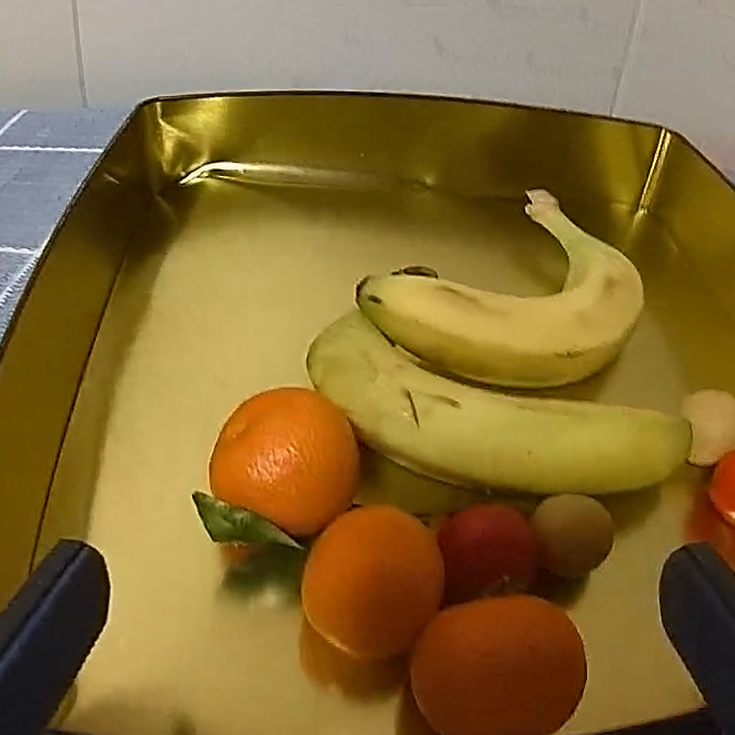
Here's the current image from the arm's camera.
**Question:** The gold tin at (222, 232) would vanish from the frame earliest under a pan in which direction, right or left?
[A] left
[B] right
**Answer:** B

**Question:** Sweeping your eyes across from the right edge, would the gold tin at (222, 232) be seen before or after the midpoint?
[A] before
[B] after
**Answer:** B

